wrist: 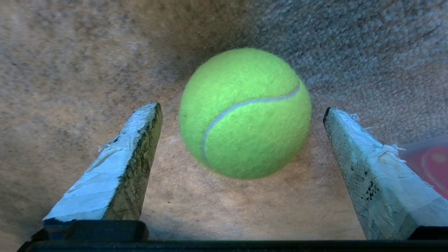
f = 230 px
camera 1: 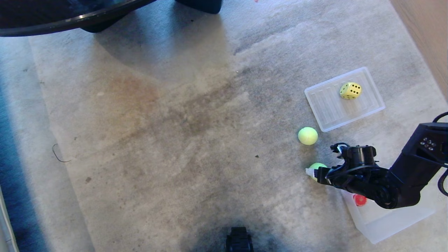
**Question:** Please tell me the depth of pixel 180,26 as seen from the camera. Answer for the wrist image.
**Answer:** 12.3cm

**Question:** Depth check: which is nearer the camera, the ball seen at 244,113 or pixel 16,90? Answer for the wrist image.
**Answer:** the ball seen at 244,113

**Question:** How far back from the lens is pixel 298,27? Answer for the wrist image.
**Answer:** 11.6cm

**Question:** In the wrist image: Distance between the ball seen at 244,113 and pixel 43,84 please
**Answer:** 15.9cm

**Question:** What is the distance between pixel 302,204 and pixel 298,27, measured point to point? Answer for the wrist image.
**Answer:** 19.0cm

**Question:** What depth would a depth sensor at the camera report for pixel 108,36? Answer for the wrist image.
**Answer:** 13.1cm

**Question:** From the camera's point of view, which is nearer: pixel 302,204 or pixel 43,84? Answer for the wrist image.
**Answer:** pixel 43,84

